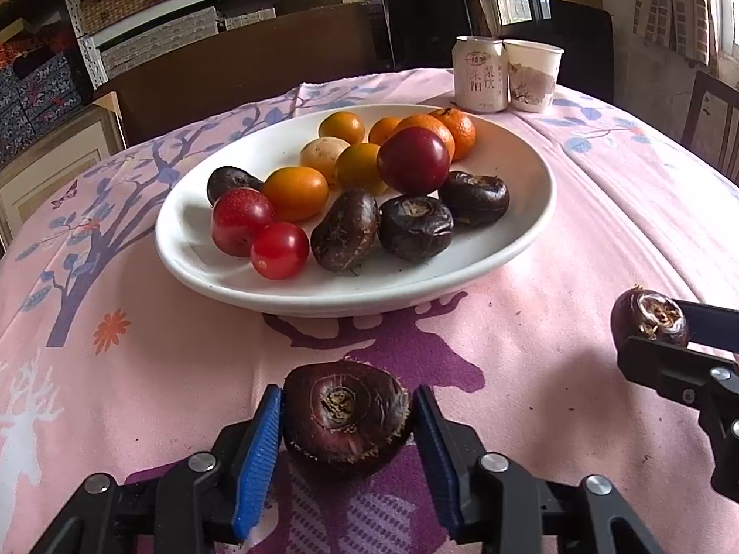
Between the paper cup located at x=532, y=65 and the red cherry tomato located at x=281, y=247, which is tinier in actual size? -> the red cherry tomato
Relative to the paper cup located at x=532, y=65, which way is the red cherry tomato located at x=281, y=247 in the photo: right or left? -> left
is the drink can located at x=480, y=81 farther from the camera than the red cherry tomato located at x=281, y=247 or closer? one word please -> farther
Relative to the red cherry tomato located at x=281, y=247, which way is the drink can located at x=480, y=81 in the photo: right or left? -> right
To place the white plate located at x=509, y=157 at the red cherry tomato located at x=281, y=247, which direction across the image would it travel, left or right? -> left
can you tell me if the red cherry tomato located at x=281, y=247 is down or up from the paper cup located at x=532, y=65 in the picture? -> down
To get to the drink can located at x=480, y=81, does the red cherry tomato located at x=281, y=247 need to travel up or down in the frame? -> up
